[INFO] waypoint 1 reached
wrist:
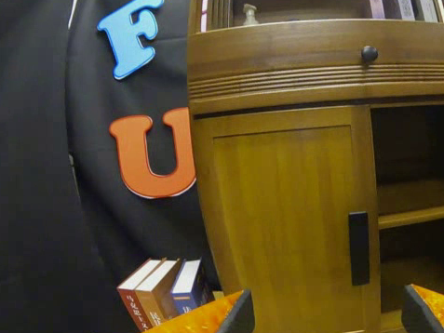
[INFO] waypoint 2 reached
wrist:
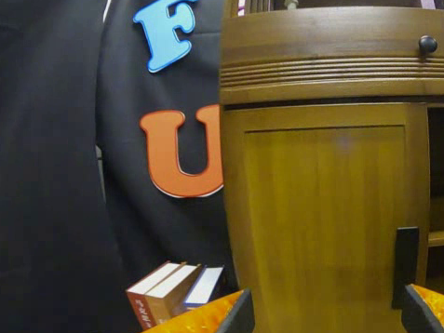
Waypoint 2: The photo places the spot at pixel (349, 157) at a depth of 0.331 m.
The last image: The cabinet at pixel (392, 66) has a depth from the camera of 0.299 m.
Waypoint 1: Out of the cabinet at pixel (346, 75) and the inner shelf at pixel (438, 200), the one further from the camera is the inner shelf.
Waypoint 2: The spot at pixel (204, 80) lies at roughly 0.858 m from the camera.
